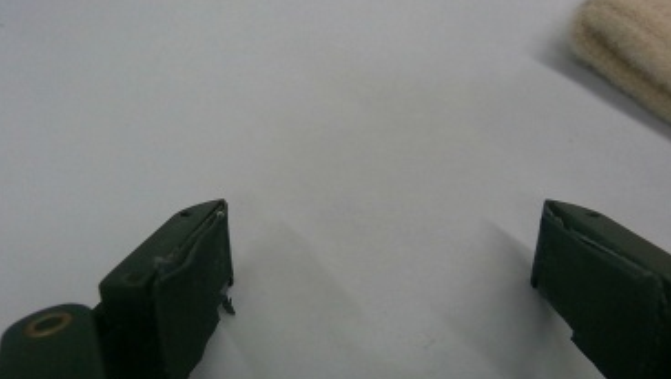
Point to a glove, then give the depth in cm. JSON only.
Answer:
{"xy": [664, 59], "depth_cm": 11.3}

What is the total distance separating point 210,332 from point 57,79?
0.121 metres

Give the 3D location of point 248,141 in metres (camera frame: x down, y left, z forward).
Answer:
(-0.015, 0.027, 0.127)

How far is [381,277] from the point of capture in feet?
0.339

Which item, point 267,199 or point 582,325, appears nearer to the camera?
point 582,325

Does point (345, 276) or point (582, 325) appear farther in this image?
point (345, 276)

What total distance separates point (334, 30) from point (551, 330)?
0.123m

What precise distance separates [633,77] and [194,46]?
0.151m

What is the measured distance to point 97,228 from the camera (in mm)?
115

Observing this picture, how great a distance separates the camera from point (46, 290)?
0.349ft

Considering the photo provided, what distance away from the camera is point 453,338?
9.5cm

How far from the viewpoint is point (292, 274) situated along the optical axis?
0.345 ft

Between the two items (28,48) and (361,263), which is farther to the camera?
(28,48)

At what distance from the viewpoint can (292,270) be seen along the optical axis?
106mm

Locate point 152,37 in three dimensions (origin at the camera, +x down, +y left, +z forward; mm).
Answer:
(-58, 70, 155)

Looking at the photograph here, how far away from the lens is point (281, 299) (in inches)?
4.01

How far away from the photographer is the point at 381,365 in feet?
0.305

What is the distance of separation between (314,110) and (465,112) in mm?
50
